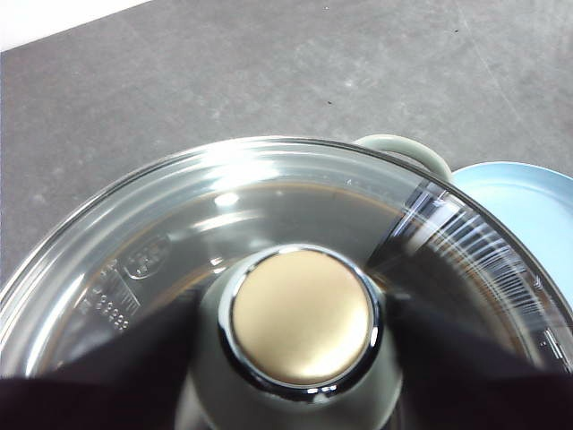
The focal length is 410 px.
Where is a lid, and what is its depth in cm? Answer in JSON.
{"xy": [159, 235], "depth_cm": 20.6}
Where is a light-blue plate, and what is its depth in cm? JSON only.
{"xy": [530, 197], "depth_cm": 37.5}
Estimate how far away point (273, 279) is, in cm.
12.8
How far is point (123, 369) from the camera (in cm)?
8.2
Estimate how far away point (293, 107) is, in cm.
44.1
